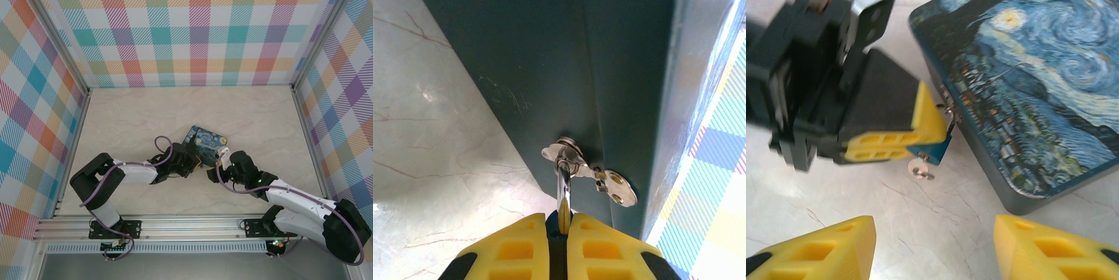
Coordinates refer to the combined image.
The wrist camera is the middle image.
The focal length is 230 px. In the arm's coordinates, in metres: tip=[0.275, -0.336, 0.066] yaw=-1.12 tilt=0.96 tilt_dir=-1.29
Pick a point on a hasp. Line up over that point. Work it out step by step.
Hasp: at (574, 163)
Spot straight below the gripper: (481, 181)
Gap right in the picture ≈ 0.012 m
Gap up in the picture ≈ 0.024 m
Picture right, in the arm's axes = (cos(yaw), sin(yaw)) = (cos(-1.12), sin(-1.12)) = (0.436, -0.900)
Picture up, in the arm's axes = (-sin(yaw), cos(yaw)) = (0.900, 0.436)
Move = gap right · picture right + gap up · picture up = 0.012 · (0.436, -0.900) + 0.024 · (0.900, 0.436) = (0.027, 0.000) m
Target = tip + move = (0.275, -0.336) + (0.027, 0.000) = (0.302, -0.336) m
Length of the move = √(0.027² + 0.000²) = 0.027 m
Lined up before moving (within 0.02 m)? 0.027 ≥ 0.02, so no
